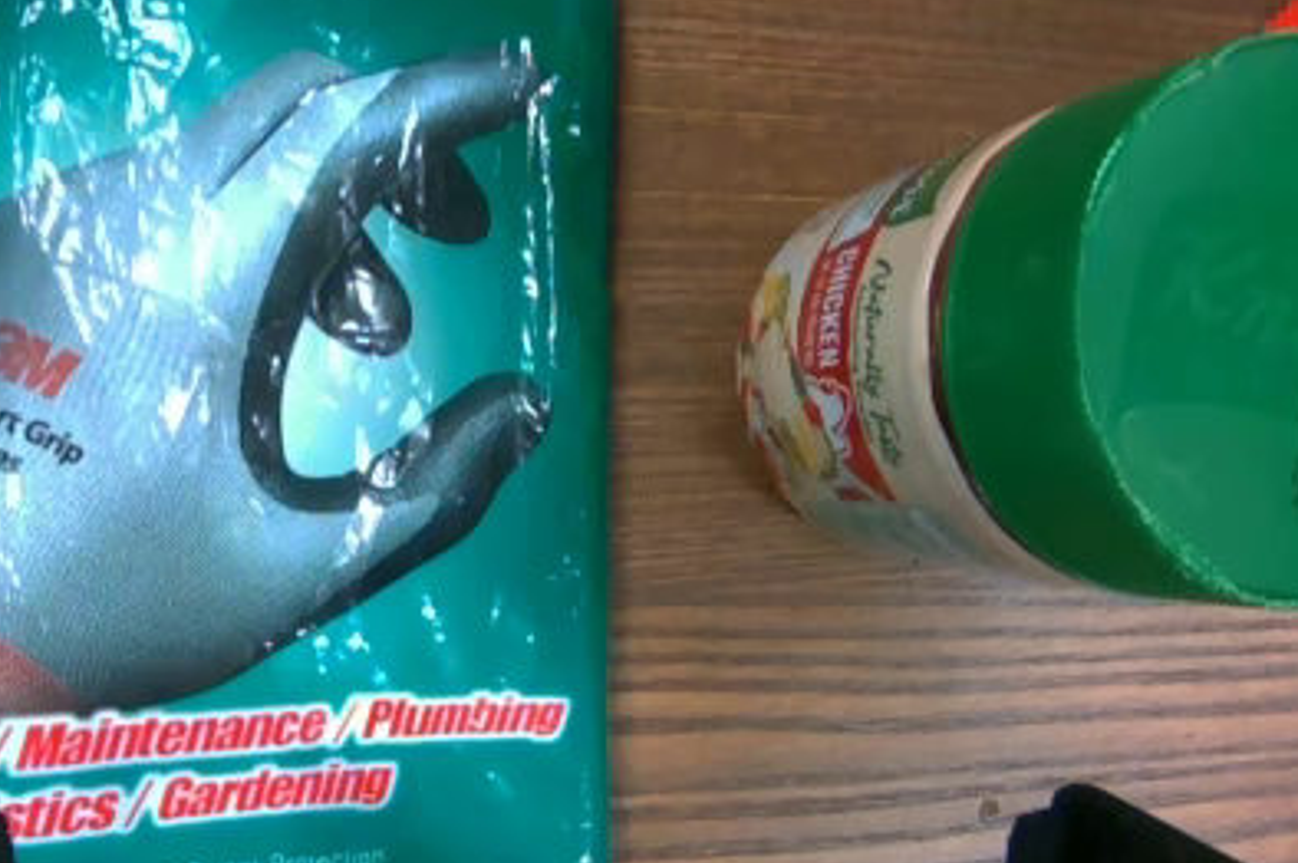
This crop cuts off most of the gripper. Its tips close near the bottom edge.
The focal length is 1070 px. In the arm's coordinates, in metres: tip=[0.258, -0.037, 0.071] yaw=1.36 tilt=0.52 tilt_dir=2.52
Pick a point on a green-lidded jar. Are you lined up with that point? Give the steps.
Green-lidded jar: pixel (1138, 344)
Spot straight below the gripper: (419, 689)
Error right in the picture ≈ 0.069 m
Error up in the picture ≈ 0.047 m
Picture right, in the arm's axes = (cos(yaw), sin(yaw)) = (cos(1.36), sin(1.36)) = (0.209, 0.978)
Picture up, in the arm's axes = (-sin(yaw), cos(yaw)) = (-0.978, 0.209)
Move = error right × picture right + error up × picture up = 0.069 × (0.209, 0.978) + 0.047 × (-0.978, 0.209) = (-0.032, 0.077) m
Target = tip + move = (0.258, -0.037) + (-0.032, 0.077) = (0.226, 0.040) m
Length of the move = √((-0.032)² + 0.077²) = 0.083 m
Lined up (within 0.02 m)? 0.083 ≥ 0.02, so no
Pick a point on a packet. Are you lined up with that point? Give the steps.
Packet: pixel (156, 126)
Spot straight below the gripper: (419, 689)
Error right in the picture ≈ -0.040 m
Error up in the picture ≈ 0.083 m
Picture right, in the arm's axes = (cos(yaw), sin(yaw)) = (cos(1.36), sin(1.36)) = (0.209, 0.978)
Picture up, in the arm's axes = (-sin(yaw), cos(yaw)) = (-0.978, 0.209)
Move = error right × picture right + error up × picture up = -0.040 × (0.209, 0.978) + 0.083 × (-0.978, 0.209) = (-0.090, -0.022) m
Target = tip + move = (0.258, -0.037) + (-0.090, -0.022) = (0.168, -0.059) m
Length of the move = √((-0.090)² + (-0.022)²) = 0.093 m
Lined up (within 0.02 m)? 0.093 ≥ 0.02, so no
